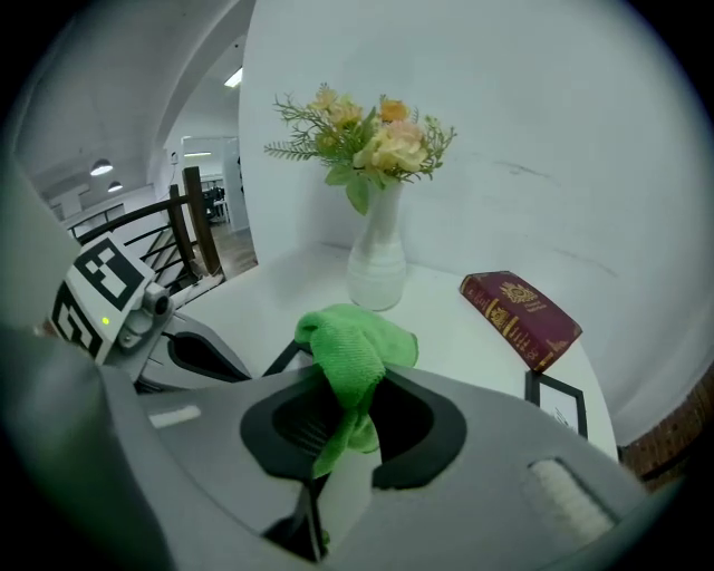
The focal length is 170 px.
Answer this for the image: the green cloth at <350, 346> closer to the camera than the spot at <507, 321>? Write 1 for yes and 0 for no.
1
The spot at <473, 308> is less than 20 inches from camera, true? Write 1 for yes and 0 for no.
1
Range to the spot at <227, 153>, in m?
The spot at <227, 153> sits about 3.184 metres away.
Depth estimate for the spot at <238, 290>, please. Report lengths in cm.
Maybe 32.4 centimetres.
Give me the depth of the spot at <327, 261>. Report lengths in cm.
Close to 45.3 centimetres.
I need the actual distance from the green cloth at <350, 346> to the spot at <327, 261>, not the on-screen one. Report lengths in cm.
Somewhere around 39.2 centimetres.
